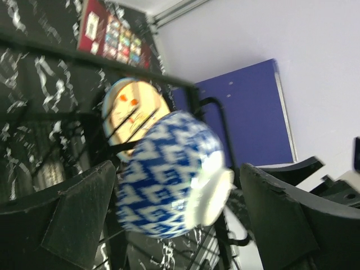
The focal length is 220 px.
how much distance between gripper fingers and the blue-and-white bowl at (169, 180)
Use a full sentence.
The distance from the fingertips to the blue-and-white bowl at (169, 180) is 1.2 cm.
